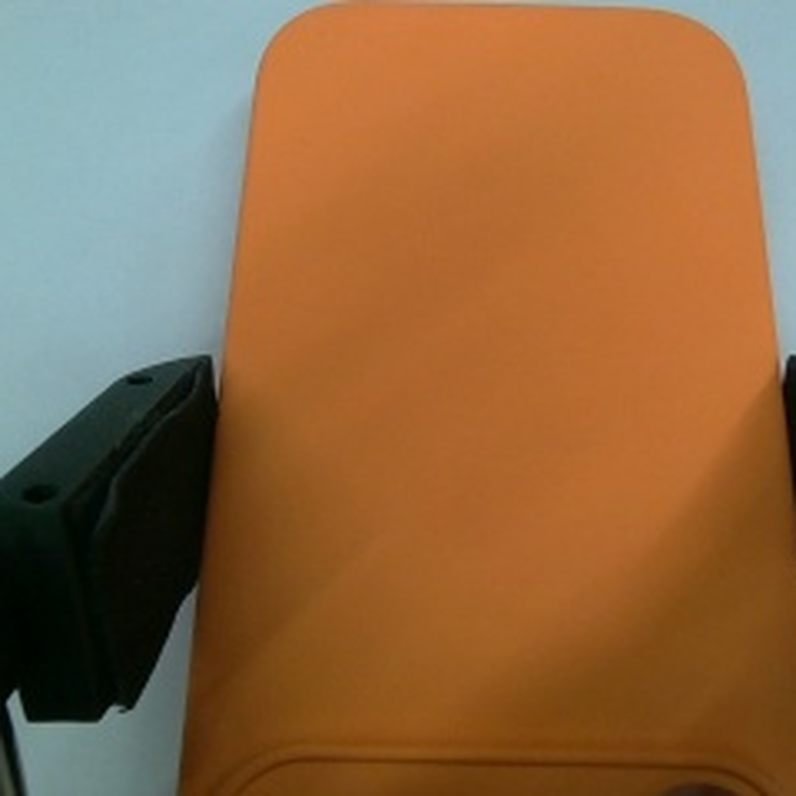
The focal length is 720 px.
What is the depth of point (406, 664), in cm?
7.9
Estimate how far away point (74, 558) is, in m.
0.063
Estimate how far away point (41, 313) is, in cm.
11.6
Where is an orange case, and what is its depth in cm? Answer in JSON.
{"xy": [502, 621], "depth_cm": 8.0}
